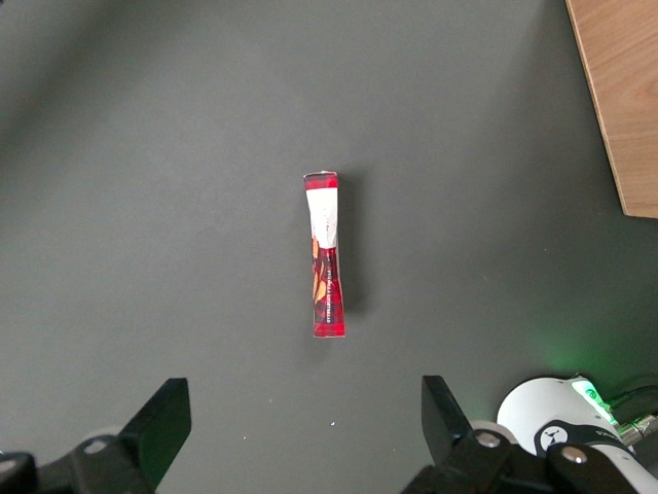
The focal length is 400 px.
Query: From the camera, how far is pixel (620, 338)? No need to be exact.
Result: approx. 61 cm
Query: Guess how far pixel (341, 404) is from the lens. No need to be exact.
Result: approx. 65 cm
Query: Is pixel (414, 276) nearer than 38 cm to the camera or not? Return a boolean.
Result: false
Query: What's the straight distance from pixel (335, 260) over to pixel (620, 338)? No need to be exact.
Result: approx. 47 cm
Query: Find out if pixel (131, 115) is farther than 80 cm from the camera
Return a boolean.
Result: false
Query: Is pixel (261, 259) in excess of 100 cm from the lens? Return a boolean.
Result: false
Query: Tell me how far it is between pixel (280, 25) and pixel (261, 259). No need to be exact.
Result: approx. 33 cm
Query: Quick one: depth of pixel (280, 25)? No need to be exact.
Result: approx. 55 cm
